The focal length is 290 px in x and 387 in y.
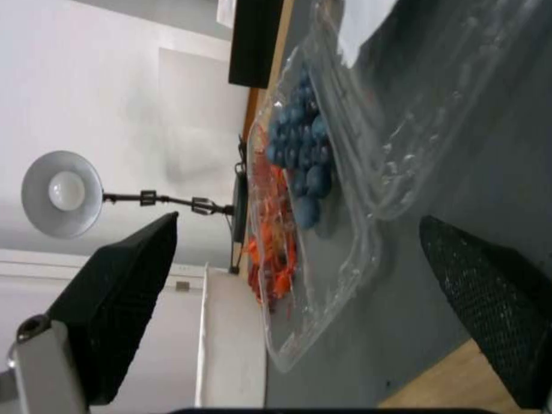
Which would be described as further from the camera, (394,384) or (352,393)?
(352,393)

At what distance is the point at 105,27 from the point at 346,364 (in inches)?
29.41

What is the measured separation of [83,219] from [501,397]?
0.69 metres

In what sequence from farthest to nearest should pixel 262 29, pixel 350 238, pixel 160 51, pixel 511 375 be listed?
pixel 160 51, pixel 262 29, pixel 350 238, pixel 511 375

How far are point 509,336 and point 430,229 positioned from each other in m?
0.04

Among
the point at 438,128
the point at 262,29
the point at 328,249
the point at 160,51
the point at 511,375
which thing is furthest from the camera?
the point at 160,51

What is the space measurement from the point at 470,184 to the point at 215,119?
0.75 metres

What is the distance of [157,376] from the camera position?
3.283ft

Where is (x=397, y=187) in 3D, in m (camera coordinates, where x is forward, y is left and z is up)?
(0.158, -0.066, 0.008)

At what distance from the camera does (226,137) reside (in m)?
0.85

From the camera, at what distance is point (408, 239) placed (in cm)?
14.8

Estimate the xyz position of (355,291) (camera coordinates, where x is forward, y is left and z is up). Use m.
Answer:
(0.192, -0.052, -0.042)

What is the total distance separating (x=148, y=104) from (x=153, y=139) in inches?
3.62

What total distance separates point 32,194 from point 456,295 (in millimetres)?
714

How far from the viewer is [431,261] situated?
0.11 metres

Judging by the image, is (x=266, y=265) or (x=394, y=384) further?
(x=266, y=265)

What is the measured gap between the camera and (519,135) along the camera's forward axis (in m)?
0.10

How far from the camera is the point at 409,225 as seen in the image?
0.483 ft

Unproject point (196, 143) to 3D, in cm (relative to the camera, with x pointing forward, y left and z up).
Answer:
(85.4, 23.7, 14.0)

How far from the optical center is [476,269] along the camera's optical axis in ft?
0.29

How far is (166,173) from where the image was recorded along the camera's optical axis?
36.13 inches

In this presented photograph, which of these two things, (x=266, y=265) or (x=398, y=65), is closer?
(x=398, y=65)

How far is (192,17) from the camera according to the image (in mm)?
705
